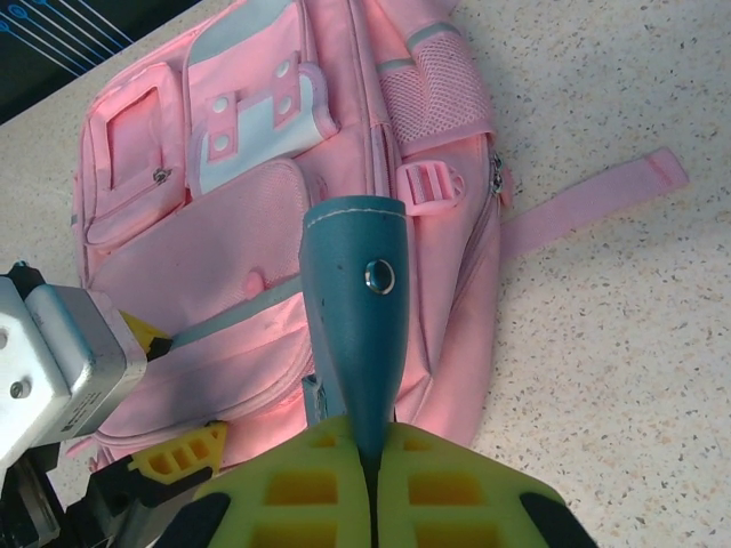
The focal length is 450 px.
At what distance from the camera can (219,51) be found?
1.179ft

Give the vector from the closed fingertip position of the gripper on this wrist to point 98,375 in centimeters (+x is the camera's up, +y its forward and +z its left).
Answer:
(0.3, 5.3, 9.0)

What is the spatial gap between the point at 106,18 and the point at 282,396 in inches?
22.60

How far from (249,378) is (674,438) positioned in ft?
0.761

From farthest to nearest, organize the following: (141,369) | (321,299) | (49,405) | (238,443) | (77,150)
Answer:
(77,150)
(238,443)
(141,369)
(49,405)
(321,299)

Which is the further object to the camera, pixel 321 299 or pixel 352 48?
pixel 352 48

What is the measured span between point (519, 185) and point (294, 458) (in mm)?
276

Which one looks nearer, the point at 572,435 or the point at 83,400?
the point at 83,400

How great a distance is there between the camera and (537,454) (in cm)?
26.5

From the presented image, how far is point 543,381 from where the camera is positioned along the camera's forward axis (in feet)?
0.893

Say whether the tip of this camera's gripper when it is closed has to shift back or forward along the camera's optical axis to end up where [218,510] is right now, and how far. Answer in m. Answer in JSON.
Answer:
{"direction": "back", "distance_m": 0.034}

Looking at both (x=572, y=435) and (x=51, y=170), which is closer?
(x=572, y=435)

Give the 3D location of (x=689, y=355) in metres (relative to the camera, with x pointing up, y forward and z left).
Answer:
(-0.042, 0.243, -0.177)

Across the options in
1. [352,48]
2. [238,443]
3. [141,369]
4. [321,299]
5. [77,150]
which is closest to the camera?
[321,299]

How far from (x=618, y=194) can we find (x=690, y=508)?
178 millimetres

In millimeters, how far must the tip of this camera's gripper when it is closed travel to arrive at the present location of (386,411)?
17

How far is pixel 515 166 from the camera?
1.016 ft

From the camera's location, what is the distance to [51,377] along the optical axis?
0.140 meters

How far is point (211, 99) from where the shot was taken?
1.129 feet

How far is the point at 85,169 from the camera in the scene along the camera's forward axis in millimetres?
384

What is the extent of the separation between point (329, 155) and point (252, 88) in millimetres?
99

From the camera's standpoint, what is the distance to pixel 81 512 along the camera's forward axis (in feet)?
0.594

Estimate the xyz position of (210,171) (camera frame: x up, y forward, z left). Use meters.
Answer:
(0.075, 0.312, 0.109)

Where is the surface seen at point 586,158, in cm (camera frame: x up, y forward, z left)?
(7.9, 29.0, -14.3)

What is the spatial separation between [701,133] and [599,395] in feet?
0.551

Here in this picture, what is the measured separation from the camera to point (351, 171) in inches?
10.70

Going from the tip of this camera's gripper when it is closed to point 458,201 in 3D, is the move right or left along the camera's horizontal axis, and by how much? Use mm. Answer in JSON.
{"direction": "right", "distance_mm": 51}
